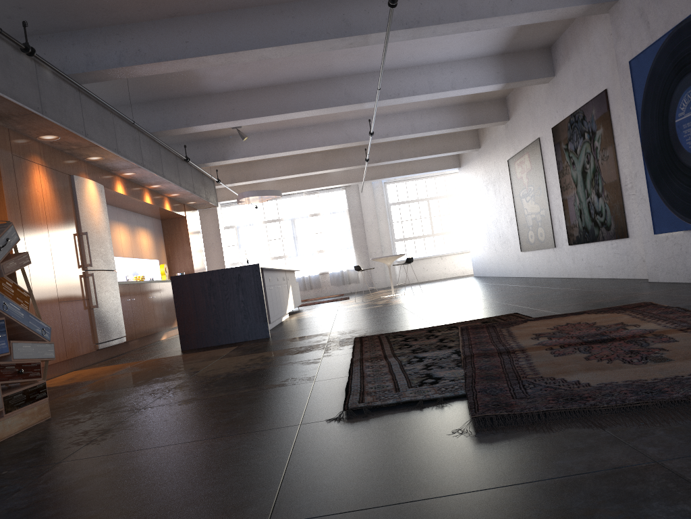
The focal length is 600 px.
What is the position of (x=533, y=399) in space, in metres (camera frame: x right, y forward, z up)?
(0.67, 2.45, -0.52)

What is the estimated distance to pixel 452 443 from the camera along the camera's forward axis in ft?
6.97

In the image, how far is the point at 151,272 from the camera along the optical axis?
1250cm

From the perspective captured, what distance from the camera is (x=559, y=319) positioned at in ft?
16.0

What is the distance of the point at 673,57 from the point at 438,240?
15585 mm

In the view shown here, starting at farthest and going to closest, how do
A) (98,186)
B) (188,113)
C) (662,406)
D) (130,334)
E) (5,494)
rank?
(188,113), (130,334), (98,186), (5,494), (662,406)

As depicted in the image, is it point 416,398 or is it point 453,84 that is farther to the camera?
point 453,84

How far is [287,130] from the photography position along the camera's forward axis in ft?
42.4

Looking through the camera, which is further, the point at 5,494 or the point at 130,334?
the point at 130,334

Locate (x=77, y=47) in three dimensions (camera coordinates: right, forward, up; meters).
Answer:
(-3.46, 7.05, 2.65)

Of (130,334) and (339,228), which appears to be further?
(339,228)

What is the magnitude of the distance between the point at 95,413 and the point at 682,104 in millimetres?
6207

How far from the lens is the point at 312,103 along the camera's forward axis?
10028 millimetres

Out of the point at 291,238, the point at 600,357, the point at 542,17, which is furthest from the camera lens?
the point at 291,238

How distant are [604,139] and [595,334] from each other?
222 inches

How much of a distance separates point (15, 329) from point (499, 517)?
11.7 ft

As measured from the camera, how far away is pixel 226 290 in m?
7.66

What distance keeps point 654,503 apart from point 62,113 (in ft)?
22.9

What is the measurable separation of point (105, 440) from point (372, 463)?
66.0 inches

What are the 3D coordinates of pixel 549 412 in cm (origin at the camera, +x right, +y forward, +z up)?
(70, 234, -55)

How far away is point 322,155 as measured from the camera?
15.8 meters

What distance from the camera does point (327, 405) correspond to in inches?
121

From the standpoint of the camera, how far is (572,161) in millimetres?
9960
